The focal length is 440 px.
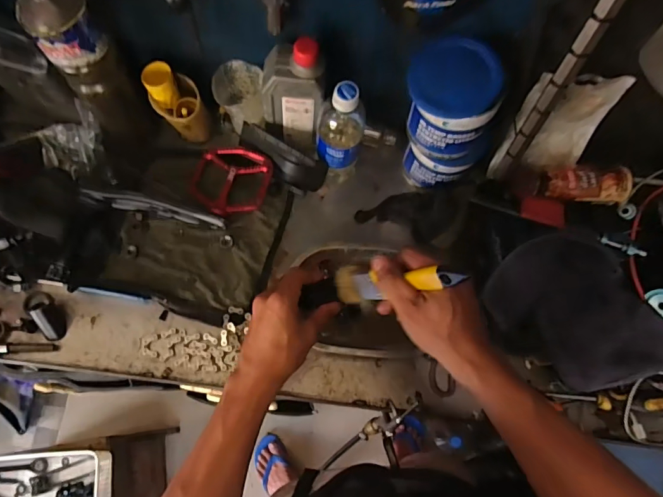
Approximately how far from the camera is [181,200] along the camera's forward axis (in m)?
0.625

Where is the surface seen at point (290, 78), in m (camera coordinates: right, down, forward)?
(-0.052, -0.204, 0.547)

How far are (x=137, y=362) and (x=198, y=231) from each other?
0.662 feet

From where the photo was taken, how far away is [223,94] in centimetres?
64.3

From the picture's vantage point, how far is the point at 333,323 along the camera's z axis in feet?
1.976

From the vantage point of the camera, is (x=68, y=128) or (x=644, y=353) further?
(x=68, y=128)

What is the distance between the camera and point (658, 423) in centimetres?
57.7

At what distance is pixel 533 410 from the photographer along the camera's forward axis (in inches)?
14.87

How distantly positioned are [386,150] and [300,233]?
195mm

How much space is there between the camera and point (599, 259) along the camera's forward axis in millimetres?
529

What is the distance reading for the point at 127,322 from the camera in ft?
1.885

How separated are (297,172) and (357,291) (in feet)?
0.782

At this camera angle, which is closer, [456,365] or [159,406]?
[456,365]

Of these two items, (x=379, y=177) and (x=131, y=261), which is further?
(x=379, y=177)

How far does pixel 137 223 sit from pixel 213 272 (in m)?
0.132

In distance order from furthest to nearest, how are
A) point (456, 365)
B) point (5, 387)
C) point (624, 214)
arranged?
point (5, 387) → point (624, 214) → point (456, 365)

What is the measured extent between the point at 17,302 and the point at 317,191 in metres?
0.452

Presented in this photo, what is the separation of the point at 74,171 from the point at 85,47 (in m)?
0.221

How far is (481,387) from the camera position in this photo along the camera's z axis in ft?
1.270

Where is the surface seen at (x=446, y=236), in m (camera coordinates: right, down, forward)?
(0.153, -0.014, 0.597)

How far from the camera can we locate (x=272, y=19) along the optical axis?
0.517 m

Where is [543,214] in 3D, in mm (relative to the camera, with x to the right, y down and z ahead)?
(275, -42, 587)

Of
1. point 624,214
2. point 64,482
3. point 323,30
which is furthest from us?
point 64,482
